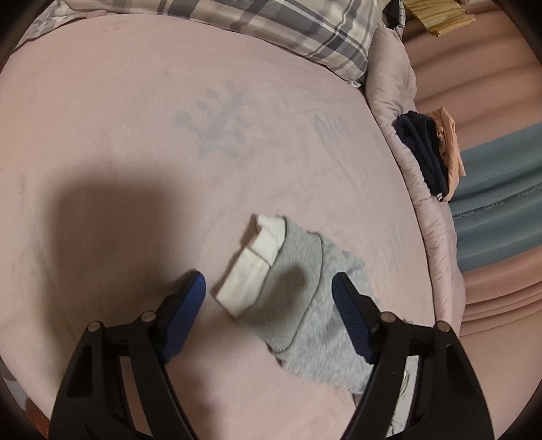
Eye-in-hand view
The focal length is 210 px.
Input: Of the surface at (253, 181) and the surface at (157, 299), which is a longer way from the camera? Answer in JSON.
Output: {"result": "surface at (253, 181)"}
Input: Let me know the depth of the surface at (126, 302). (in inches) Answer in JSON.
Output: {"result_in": 3.4}
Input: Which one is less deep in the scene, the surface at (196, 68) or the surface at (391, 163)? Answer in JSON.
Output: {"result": "surface at (196, 68)"}
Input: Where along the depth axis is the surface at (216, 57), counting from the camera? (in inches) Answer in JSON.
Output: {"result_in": 6.7}
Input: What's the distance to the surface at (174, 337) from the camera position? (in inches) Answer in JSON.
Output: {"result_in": 2.5}
